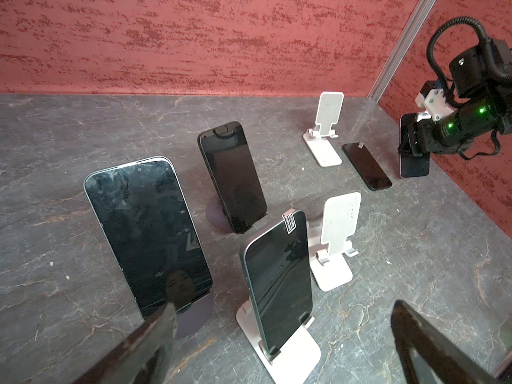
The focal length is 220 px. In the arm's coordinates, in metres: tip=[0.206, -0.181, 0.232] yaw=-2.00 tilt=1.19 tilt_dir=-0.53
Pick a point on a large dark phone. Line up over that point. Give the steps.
Large dark phone: at (274, 255)
Spot straight below the gripper: (237, 364)
Gap right in the picture ≈ 0.012 m
Gap up in the picture ≈ 0.061 m
Picture right, in the arm's axes = (cos(yaw), sin(yaw)) = (cos(-2.00), sin(-2.00)) = (-0.416, -0.909)
Picture up, in the arm's axes = (-sin(yaw), cos(yaw)) = (0.909, -0.416)
Move = gap right · picture right + gap up · picture up = 0.012 · (-0.416, -0.909) + 0.061 · (0.909, -0.416) = (0.050, -0.036) m
Target = tip + move = (0.206, -0.181) + (0.050, -0.036) = (0.256, -0.217) m
Distance to move = √(0.050² + (-0.036)²) = 0.062 m
Lined up already (within 0.02 m)? 0.062 ≥ 0.02, so no
